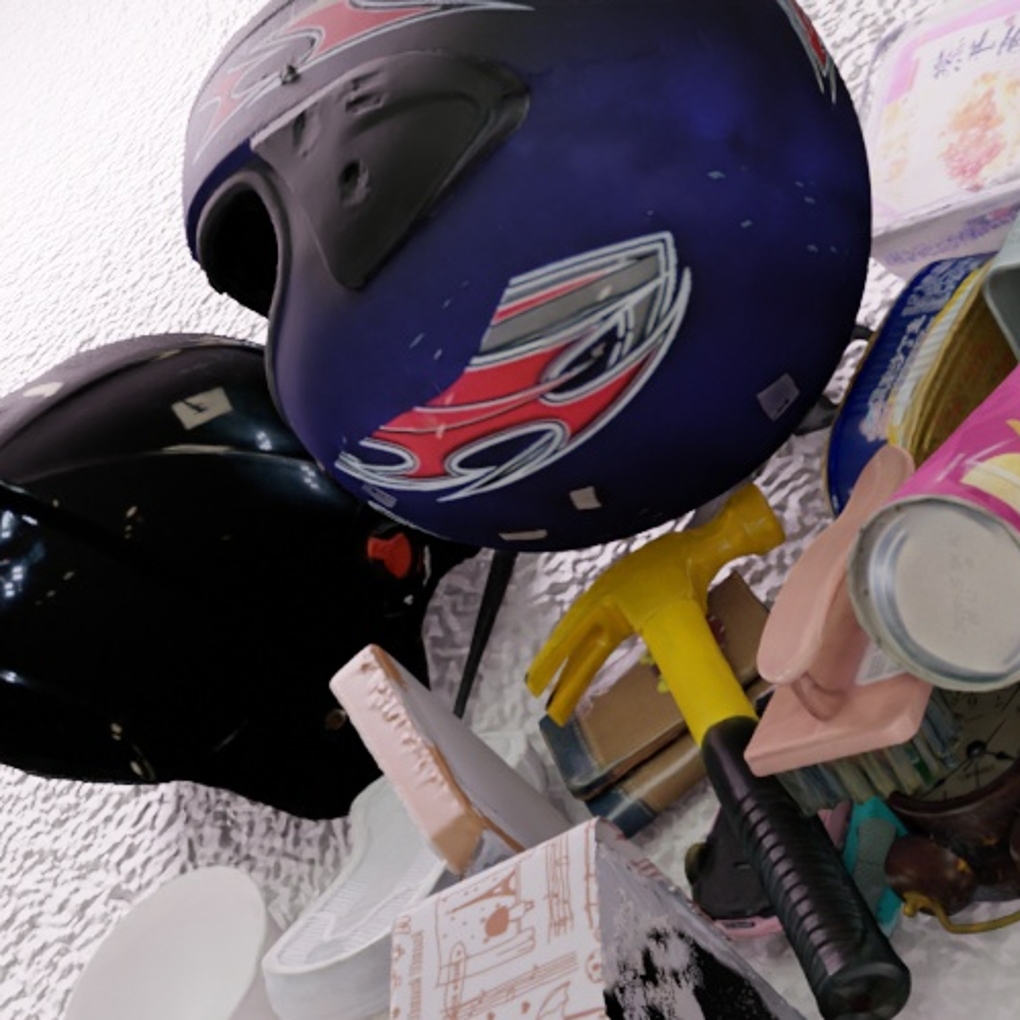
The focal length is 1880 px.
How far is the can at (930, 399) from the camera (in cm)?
79.5
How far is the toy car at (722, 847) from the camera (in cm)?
73.2
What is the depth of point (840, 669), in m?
0.622
